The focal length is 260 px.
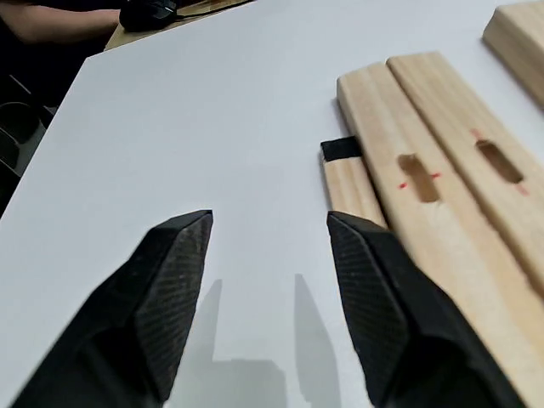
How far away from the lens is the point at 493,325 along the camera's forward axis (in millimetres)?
104

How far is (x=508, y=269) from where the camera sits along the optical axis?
0.113 meters

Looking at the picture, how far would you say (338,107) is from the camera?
22.0 cm

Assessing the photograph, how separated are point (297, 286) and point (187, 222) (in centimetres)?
8.8

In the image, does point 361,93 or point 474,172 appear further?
point 361,93

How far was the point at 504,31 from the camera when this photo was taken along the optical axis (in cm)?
18.9

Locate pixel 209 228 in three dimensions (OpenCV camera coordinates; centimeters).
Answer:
(-2.3, 0.7, 9.9)

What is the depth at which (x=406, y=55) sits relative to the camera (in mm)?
205

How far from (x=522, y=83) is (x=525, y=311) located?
0.178 m

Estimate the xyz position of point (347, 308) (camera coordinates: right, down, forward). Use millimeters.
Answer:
(25, 32, 83)

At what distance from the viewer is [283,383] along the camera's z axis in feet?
0.405

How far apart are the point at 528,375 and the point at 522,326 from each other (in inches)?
0.69

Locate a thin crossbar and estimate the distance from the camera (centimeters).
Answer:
(349, 182), 16.5 centimeters

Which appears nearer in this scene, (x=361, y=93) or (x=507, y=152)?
(x=507, y=152)

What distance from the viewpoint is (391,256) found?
2.47 inches

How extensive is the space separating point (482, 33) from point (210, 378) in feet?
1.067

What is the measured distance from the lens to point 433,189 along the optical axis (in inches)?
5.60
